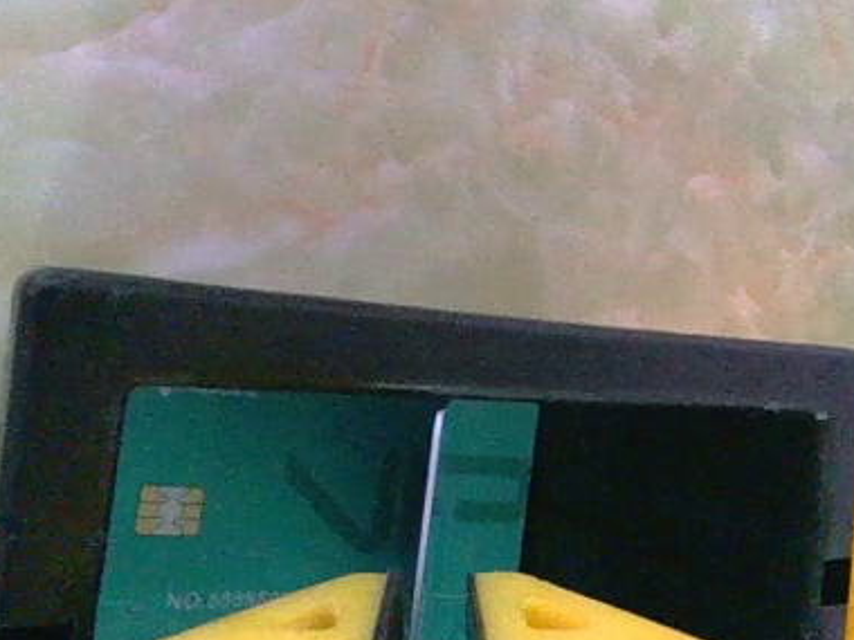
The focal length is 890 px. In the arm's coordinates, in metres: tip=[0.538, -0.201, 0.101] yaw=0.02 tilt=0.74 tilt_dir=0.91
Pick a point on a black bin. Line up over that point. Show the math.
Black bin: at (378, 320)
Spot straight below the gripper: (241, 467)
Error right in the picture ≈ -0.006 m, after correcting for the viewing angle (in raw pixels, the point is right of the landing spot)
Error up in the picture ≈ 0.025 m
Picture right, in the arm's axes = (cos(yaw), sin(yaw)) = (cos(0.02), sin(0.02)) = (1.000, 0.020)
Picture up, in the arm's axes = (-sin(yaw), cos(yaw)) = (-0.020, 1.000)
Move = error right × picture right + error up × picture up = -0.006 × (1.000, 0.020) + 0.025 × (-0.020, 1.000) = (-0.007, 0.025) m
Goal = tip + move = (0.538, -0.201) + (-0.007, 0.025) = (0.531, -0.176) m
Length of the move = √((-0.007)² + 0.025²) = 0.026 m
Lined up before the move (within 0.02 m)? 0.026 ≥ 0.02, so no
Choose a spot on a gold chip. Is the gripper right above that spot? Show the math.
Gold chip: at (165, 510)
Spot straight below the gripper: (241, 467)
Error right in the picture ≈ -0.013 m
Error up in the picture ≈ -0.007 m
Picture right, in the arm's axes = (cos(yaw), sin(yaw)) = (cos(0.02), sin(0.02)) = (1.000, 0.020)
Picture up, in the arm's axes = (-sin(yaw), cos(yaw)) = (-0.020, 1.000)
Move = error right × picture right + error up × picture up = -0.013 × (1.000, 0.020) + (-0.007) × (-0.020, 1.000) = (-0.013, -0.007) m
Goal = tip + move = (0.538, -0.201) + (-0.013, -0.007) = (0.525, -0.208) m
Length of the move = √((-0.013)² + (-0.007)²) = 0.015 m
Lined up (within 0.02 m)? 0.015 < 0.02, so yes
